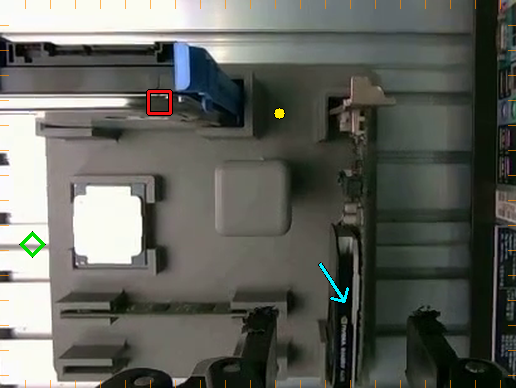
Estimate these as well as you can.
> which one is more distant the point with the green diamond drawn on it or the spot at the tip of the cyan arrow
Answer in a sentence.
The point with the green diamond drawn on it sits farther back.
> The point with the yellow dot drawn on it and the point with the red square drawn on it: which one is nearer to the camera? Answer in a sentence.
That would be the point with the red square drawn on it.
